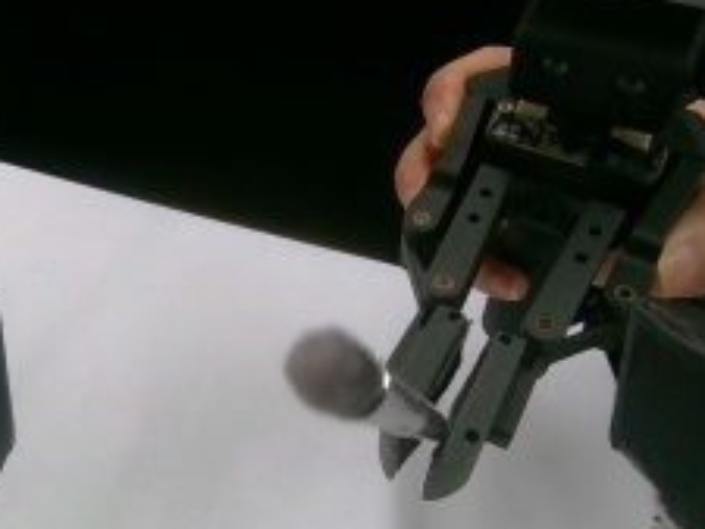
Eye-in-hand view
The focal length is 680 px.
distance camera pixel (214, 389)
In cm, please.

about 32.9 centimetres

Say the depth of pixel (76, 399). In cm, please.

about 29.4 centimetres

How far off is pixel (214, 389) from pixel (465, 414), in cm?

about 19.6 centimetres

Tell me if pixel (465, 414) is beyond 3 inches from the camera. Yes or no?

yes

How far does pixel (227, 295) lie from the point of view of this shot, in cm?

about 41.2 centimetres

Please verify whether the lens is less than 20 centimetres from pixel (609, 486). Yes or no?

no

